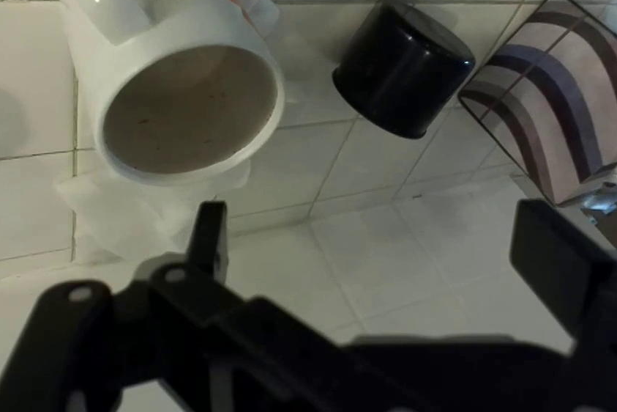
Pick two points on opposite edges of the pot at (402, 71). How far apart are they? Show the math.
Physical size: about 7.3 cm
Edges: (355, 34), (445, 103)
Size in pixels = sqrt((445 - 355)^2 + (103 - 34)^2) = 113 px
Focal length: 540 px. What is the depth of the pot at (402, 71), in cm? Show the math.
Distance = focal length * physical size / size in pixels = 540 * 7.3 / 113 = 34.9 cm
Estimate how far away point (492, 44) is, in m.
0.448
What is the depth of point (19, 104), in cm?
30.5
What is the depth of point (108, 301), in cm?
10.7
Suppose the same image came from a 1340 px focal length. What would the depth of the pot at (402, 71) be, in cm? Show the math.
Distance = focal length * physical size / size in pixels = 1340 * 7.3 / 113 = 86.6 cm
